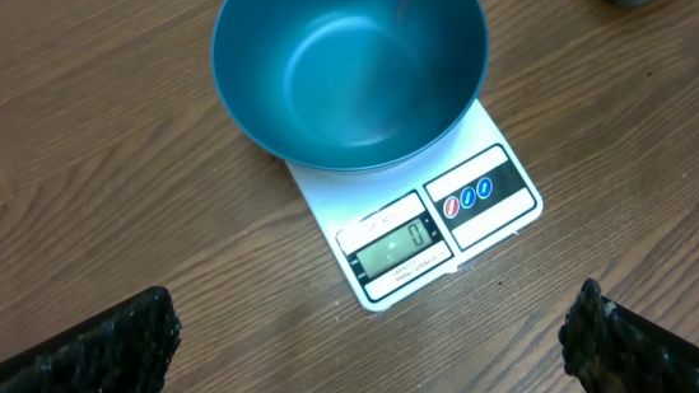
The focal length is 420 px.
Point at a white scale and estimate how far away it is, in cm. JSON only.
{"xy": [415, 215], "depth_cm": 29.9}
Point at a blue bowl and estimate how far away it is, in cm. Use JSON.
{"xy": [353, 45], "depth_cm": 31.6}
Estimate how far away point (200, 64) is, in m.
0.36
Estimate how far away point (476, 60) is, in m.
0.25
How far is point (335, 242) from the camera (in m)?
0.29
